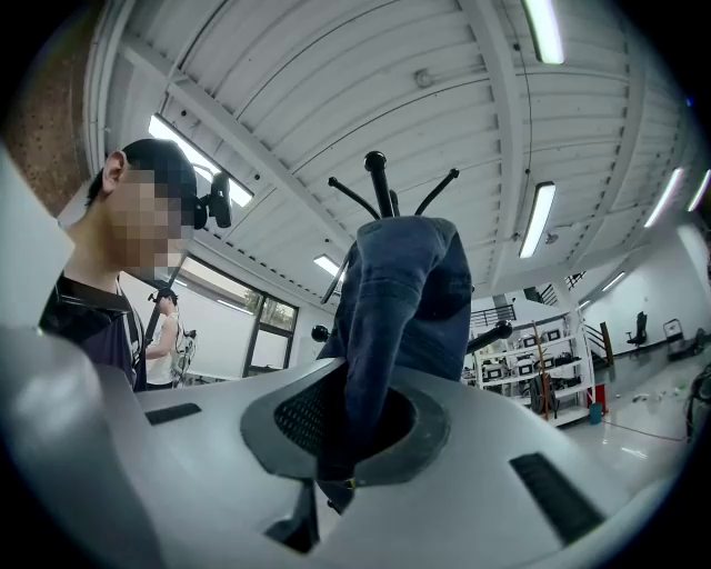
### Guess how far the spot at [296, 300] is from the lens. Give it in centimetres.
369.6 cm

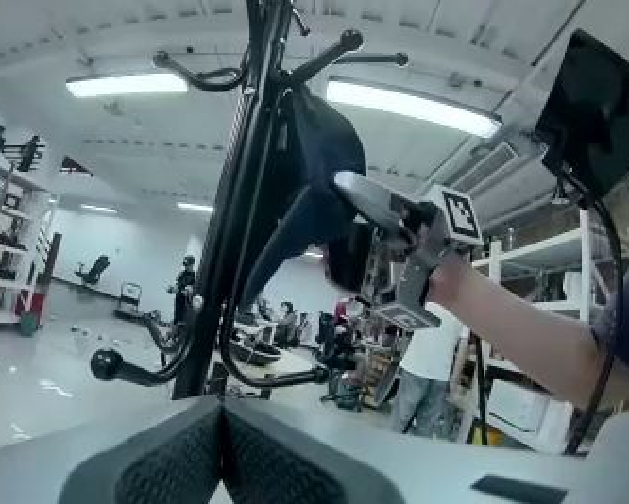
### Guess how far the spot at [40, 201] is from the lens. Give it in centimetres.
231.1 cm

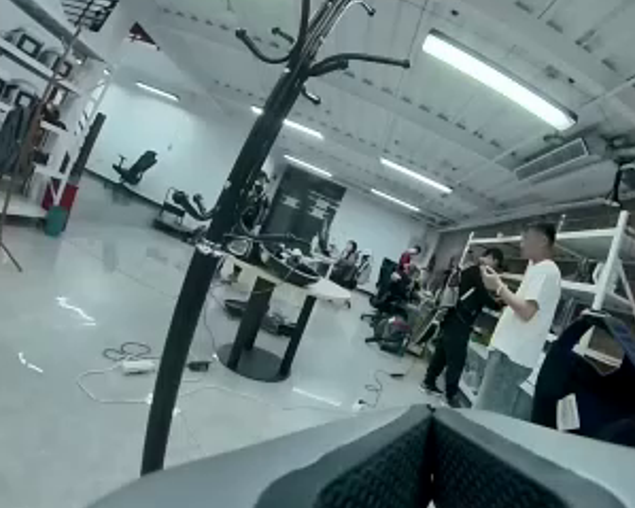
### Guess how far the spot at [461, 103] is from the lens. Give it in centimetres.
274.1 cm

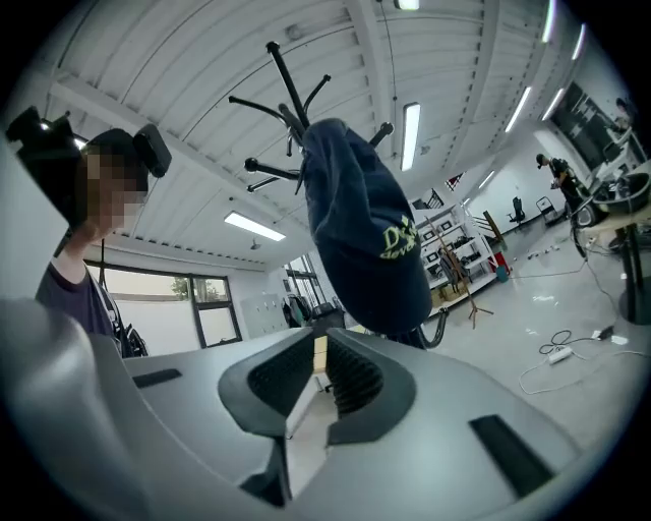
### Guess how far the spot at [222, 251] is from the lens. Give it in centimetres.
287.4 cm

